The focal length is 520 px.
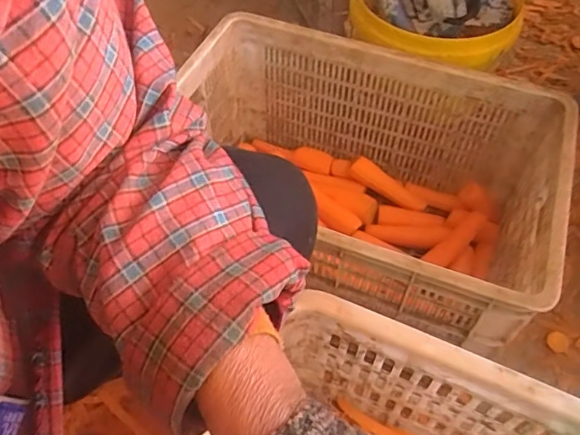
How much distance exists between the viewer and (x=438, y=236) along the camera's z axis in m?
0.82

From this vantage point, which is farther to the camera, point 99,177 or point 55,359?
point 55,359

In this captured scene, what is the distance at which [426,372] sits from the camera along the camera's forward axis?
44.4 centimetres

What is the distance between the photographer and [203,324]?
227 millimetres

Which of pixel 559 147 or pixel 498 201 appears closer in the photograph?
pixel 559 147

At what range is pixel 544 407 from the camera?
404mm

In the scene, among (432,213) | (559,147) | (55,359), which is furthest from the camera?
(432,213)

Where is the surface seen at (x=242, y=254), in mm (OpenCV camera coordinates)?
(-23, 18, 256)

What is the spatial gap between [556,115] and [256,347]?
23.78 inches

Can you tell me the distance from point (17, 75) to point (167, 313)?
0.11 metres

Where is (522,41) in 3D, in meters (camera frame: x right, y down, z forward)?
(0.474, -0.358, 1.056)

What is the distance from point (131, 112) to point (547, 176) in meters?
0.55

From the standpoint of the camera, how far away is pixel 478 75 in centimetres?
67.6

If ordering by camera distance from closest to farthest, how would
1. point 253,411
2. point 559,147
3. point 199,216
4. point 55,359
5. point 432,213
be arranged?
1. point 253,411
2. point 199,216
3. point 55,359
4. point 559,147
5. point 432,213

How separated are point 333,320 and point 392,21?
0.52 metres

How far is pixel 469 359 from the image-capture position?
42.0 cm

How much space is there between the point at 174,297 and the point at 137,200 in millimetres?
57

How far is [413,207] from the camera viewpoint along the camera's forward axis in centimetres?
84.0

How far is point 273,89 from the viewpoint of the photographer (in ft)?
2.77

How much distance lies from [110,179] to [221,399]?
12.1 cm

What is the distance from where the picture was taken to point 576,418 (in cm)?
39.7

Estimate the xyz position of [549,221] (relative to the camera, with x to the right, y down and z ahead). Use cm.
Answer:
(28.9, 0.4, 57.9)

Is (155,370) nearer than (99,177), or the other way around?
(155,370)
